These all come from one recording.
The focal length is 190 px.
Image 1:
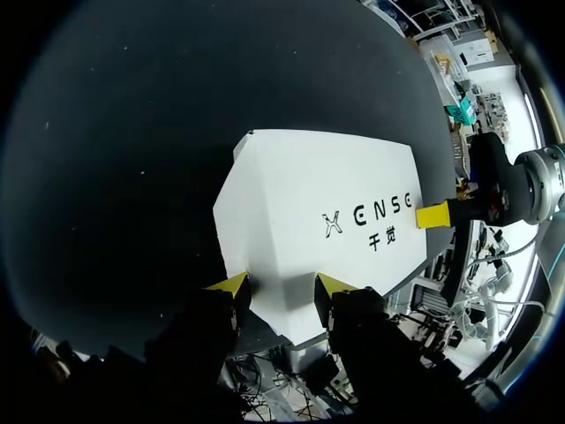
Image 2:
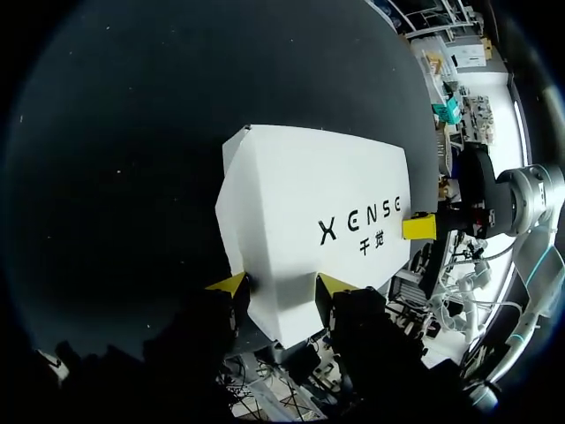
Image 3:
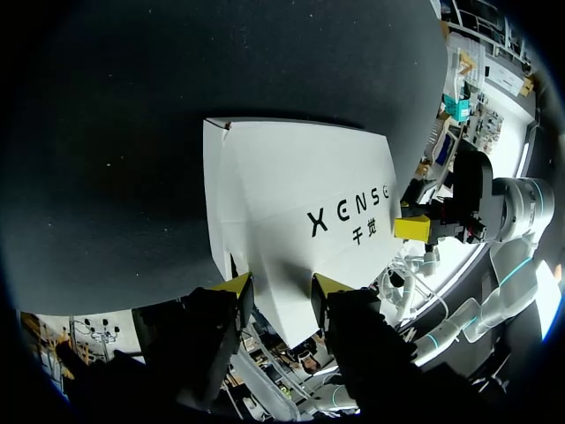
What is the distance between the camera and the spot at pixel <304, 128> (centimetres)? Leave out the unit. 11.1
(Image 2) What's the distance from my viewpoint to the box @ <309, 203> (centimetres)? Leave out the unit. 10.7
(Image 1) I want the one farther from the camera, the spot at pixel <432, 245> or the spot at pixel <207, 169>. spot at pixel <432, 245>
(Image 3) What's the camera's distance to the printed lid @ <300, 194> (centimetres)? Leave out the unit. 10.7
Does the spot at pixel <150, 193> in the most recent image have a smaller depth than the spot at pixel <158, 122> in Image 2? Nope
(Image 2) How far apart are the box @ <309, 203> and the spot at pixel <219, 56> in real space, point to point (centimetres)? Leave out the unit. 13.3
